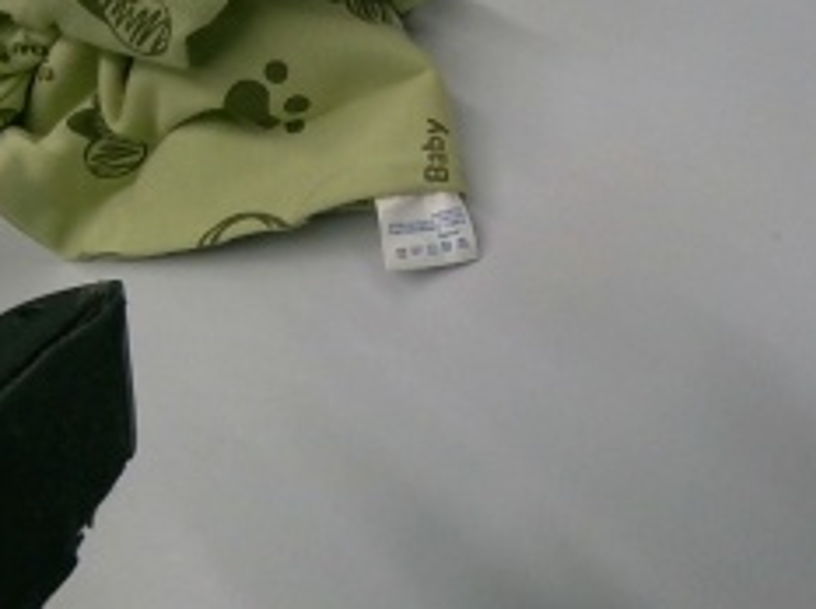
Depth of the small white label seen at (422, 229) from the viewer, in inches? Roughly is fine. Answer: 8
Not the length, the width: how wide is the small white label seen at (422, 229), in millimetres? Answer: 25
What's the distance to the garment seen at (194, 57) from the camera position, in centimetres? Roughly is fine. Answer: 21
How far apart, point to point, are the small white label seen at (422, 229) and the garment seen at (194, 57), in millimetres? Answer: 82
